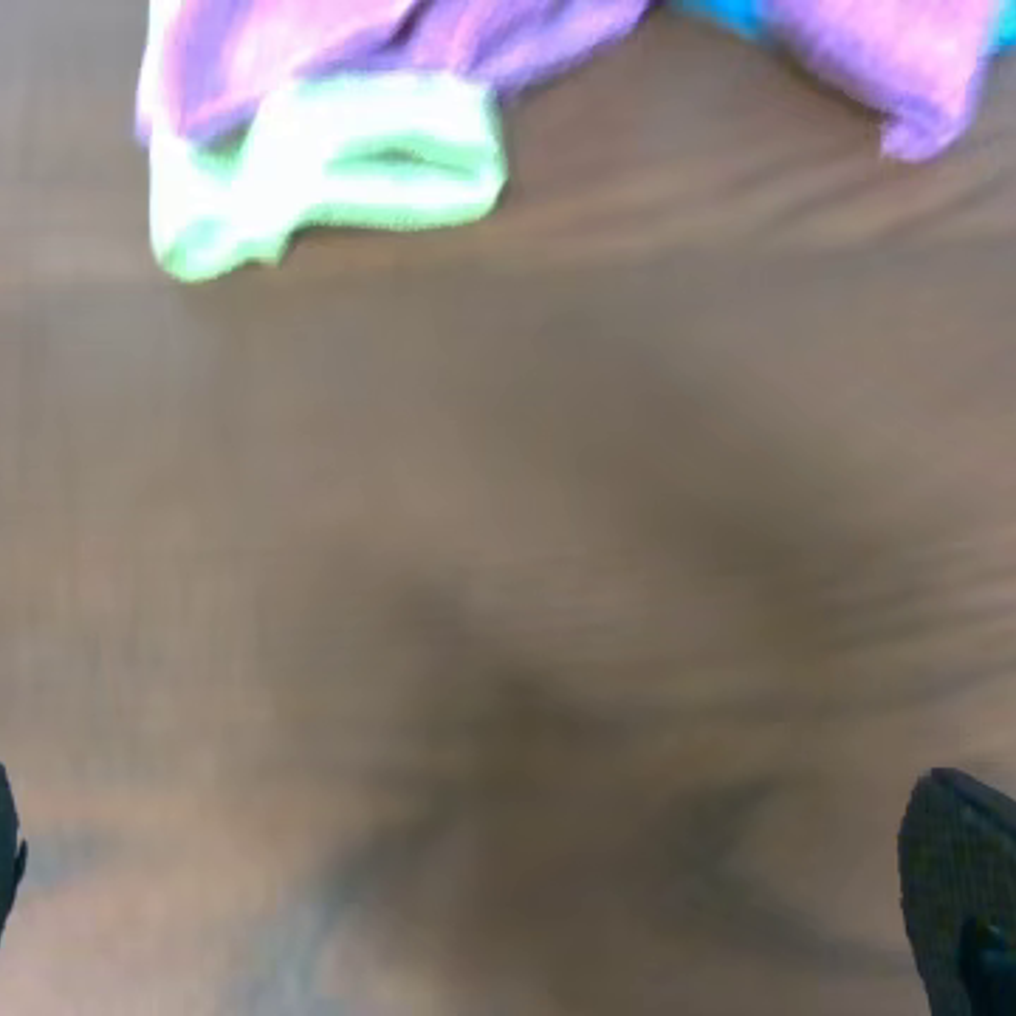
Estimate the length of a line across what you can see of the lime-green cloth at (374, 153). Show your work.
Actual size ≈ 12.1 cm
Endpoints: (152, 202), (496, 127)
Size in pixels = √((496 - 152)² + (202 - 127)²) = 352 px
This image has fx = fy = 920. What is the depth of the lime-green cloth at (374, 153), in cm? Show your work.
Depth = focal length × actual size / size in pixels = 920 × 12.1 / 352 = 31.6 cm
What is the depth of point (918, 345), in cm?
29.0
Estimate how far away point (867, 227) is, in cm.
31.7
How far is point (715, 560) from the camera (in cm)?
25.2
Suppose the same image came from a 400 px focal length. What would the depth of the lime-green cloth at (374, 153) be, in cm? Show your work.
Depth = focal length × actual size / size in pixels = 400 × 12.1 / 352 = 13.8 cm
